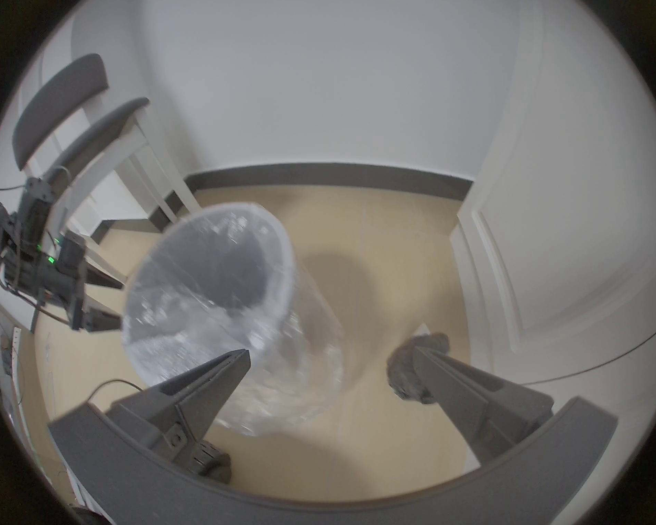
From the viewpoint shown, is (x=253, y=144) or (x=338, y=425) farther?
(x=253, y=144)

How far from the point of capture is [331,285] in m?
0.41

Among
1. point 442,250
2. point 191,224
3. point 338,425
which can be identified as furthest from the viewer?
point 442,250

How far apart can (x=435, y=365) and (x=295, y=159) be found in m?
0.67

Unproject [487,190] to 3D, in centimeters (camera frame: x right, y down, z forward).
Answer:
(31.9, -14.4, 26.6)

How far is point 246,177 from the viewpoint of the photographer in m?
0.65

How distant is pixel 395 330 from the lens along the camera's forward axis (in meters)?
0.34

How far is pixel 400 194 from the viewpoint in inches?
23.09

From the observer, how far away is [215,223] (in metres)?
0.21

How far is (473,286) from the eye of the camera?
0.32 m

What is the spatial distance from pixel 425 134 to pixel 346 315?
551 mm

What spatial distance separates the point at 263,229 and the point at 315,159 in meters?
0.48

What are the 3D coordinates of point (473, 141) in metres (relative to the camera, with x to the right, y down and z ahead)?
(0.441, -0.366, 0.374)

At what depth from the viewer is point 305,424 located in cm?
25.1

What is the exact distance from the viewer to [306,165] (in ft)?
1.90

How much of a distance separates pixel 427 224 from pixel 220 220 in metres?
0.54

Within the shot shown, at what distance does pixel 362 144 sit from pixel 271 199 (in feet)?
1.21

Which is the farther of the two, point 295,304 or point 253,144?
point 253,144

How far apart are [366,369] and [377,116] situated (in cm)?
63.0

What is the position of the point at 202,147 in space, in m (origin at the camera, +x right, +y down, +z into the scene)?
(-0.508, -0.462, 0.545)

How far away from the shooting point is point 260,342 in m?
0.12

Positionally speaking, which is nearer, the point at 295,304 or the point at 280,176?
the point at 295,304

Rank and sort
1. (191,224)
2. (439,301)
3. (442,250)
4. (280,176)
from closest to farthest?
1. (191,224)
2. (439,301)
3. (442,250)
4. (280,176)
